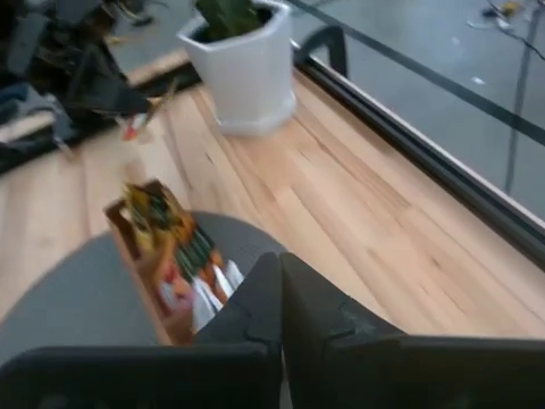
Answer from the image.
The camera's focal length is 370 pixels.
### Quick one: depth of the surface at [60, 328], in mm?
375

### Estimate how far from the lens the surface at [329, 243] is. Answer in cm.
38.3

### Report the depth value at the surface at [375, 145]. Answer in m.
0.464

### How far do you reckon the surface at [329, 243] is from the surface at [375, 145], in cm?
15.4

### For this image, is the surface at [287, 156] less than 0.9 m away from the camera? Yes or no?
yes

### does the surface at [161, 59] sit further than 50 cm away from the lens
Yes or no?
yes

